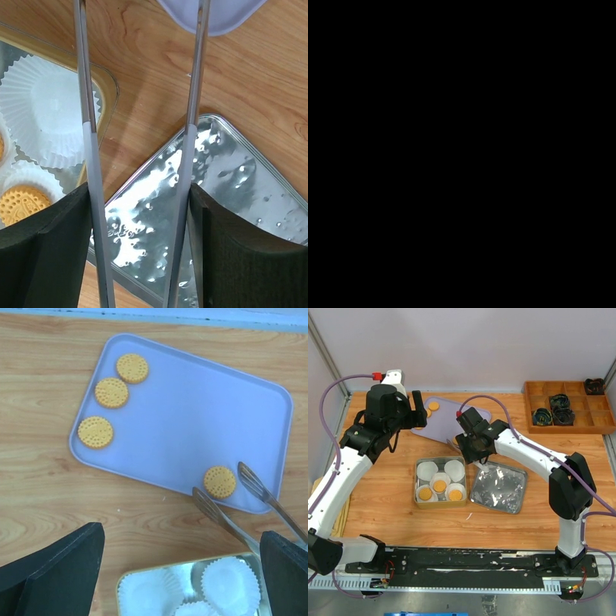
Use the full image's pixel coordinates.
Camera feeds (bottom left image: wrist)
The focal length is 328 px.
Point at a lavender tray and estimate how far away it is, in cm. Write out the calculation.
Location: (197, 407)
Endpoints: (86, 391), (285, 458)
Span in pixels = sqrt((285 - 86)^2 + (458 - 391)^2) = 210 px
Real span: about 31.5 cm
Distance = focal length * real span / span in pixels = 328 * 31.5 / 210 = 49.2 cm
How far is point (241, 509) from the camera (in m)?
0.474
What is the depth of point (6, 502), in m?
0.418
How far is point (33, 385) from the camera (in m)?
0.463
